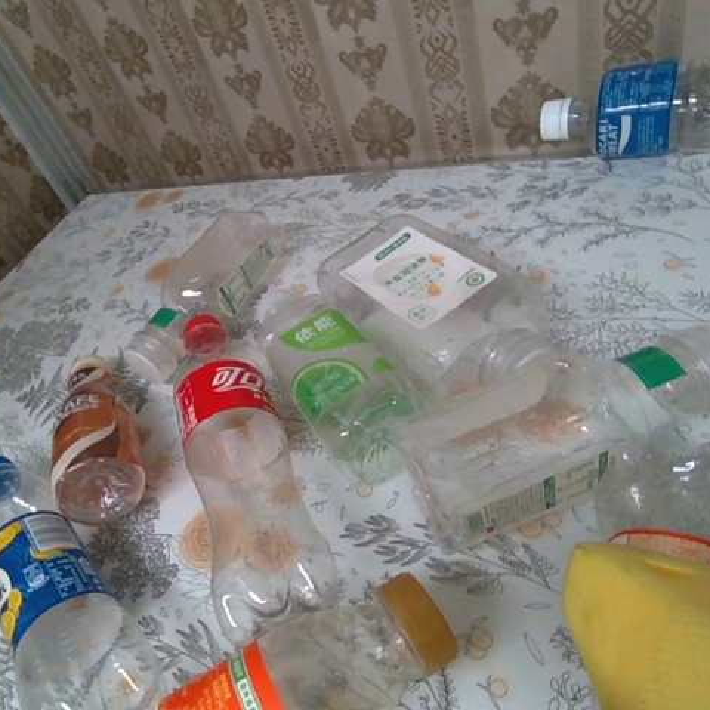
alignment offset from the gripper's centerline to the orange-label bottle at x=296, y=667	right 0.01 meters and down 0.14 meters
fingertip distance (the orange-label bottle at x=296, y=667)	0.16 meters
